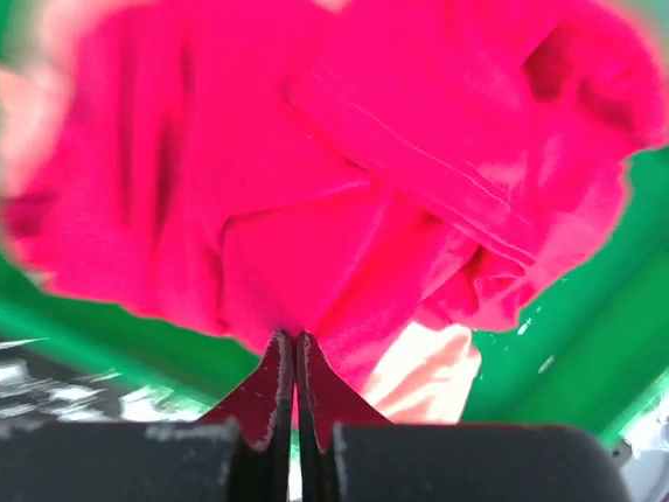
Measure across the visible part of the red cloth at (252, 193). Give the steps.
True span ≈ 26.3 cm
Opposite edges: (21, 193), (626, 193)
Span in the image = 626 − 21 = 605 px
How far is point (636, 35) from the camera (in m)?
0.174
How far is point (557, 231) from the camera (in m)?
0.200
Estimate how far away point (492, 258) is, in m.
0.197
